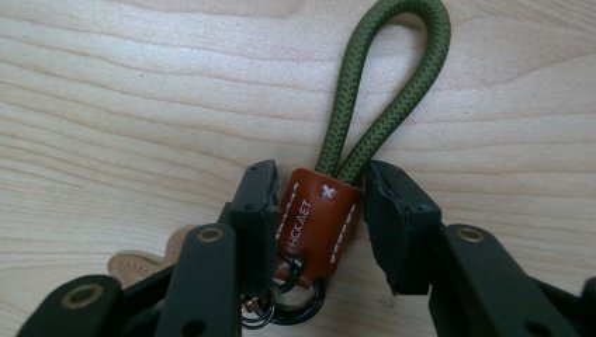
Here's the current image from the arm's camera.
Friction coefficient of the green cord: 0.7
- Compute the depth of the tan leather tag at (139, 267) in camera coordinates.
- 0.112 metres
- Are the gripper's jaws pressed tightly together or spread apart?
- The gripper's jaws are spread apart, with one on each side of the leather part of the keychain.
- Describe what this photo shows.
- A keychain with a green braided cord loop, a reddish-brown leather section and dark metal rings lies on a pale wood-grain surface. Two black gripper jaws reach in from the bottom of the photo on either side of the leather section. Part of a tan leather piece shows behind the left jaw.
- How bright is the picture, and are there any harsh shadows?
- The picture is softly and somewhat dimly lit, with no harsh shadows.
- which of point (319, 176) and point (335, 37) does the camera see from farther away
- Point (335, 37)
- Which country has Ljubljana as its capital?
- Slovenia
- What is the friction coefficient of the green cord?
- The green cord's friction coefficient is 0.7.
